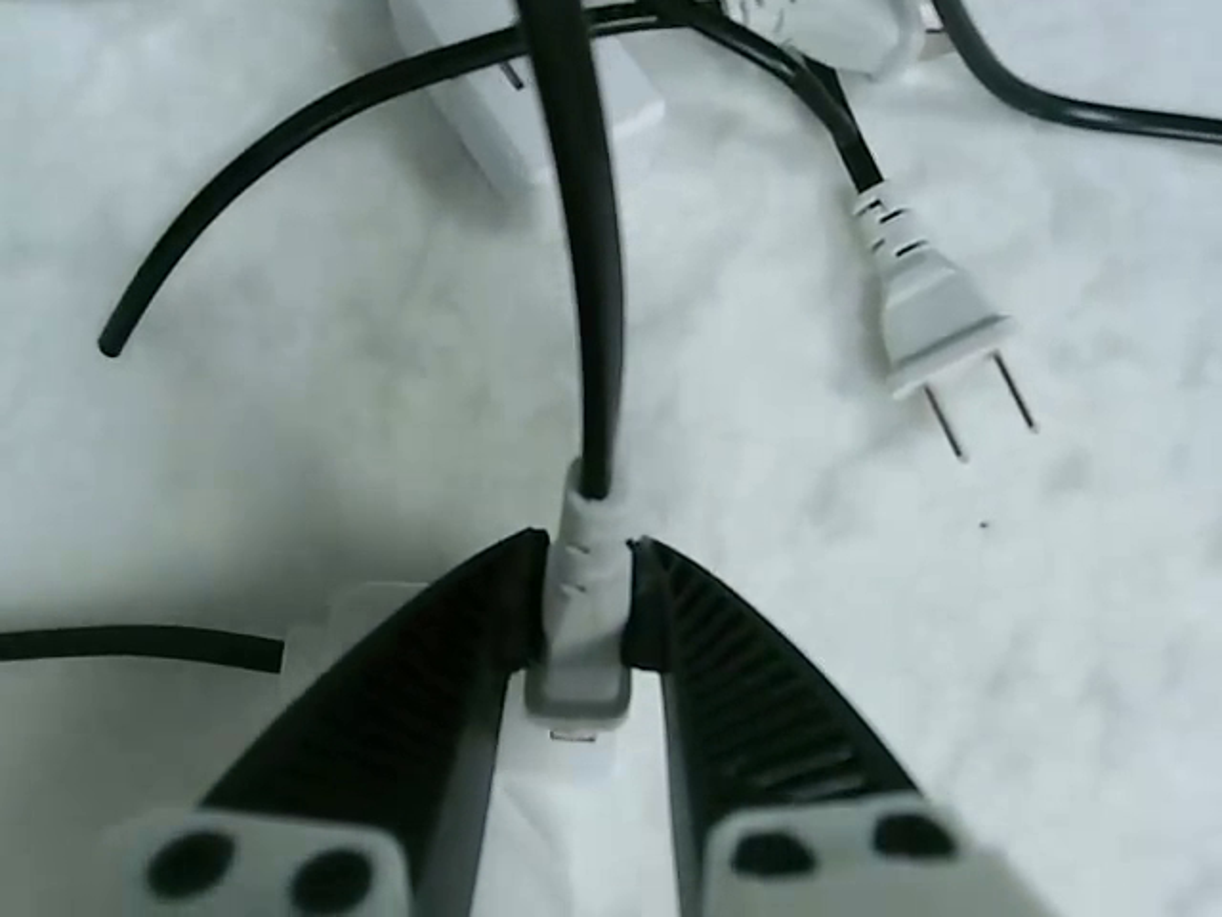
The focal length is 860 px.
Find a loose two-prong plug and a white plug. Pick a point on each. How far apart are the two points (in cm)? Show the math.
Loose two-prong plug: pixel (934, 316), depth ~ 13.9 cm
White plug: pixel (581, 619), depth ~ 12.3 cm
Difference across the image ~ 7.2 cm
Depth difference = 13.9 - 12.3 = 1.6 cm
Total distance = sqrt(difference across the image**2 + depth difference**2) = sqrt(7.2**2 + 1.6**2) = 7.4 cm
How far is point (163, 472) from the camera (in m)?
0.141
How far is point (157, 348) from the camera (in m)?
0.142
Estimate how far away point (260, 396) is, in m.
0.142
